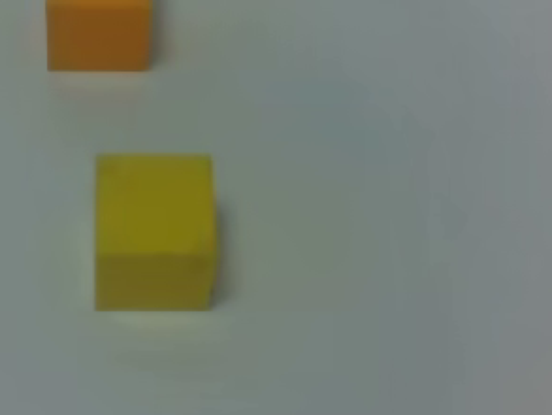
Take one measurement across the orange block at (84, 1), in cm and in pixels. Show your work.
Physical size: about 4.0 cm
Edge pixels: (48, 1), (151, 1)
Apparent size = 151 - 48 = 103 px
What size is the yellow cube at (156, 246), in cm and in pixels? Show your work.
Physical size: about 5.4 cm
Edge pixels: (156, 155), (156, 308)
Apparent size = 308 - 155 = 153 px
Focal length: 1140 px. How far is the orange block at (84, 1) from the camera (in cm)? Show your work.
Depth = focal length * physical size / apparent size = 1140 * 4.0 / 103 = 44.3 cm
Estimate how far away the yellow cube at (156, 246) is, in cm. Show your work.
Depth = focal length * physical size / apparent size = 1140 * 5.4 / 153 = 40.2 cm
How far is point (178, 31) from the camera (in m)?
0.50
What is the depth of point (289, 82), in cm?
48.4
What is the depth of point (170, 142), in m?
0.46
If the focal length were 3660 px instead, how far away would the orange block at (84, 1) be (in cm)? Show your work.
Depth = focal length * physical size / apparent size = 3660 * 4.0 / 103 = 142.1 cm
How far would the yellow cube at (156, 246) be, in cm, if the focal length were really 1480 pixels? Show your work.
Depth = focal length * physical size / apparent size = 1480 * 5.4 / 153 = 52.2 cm
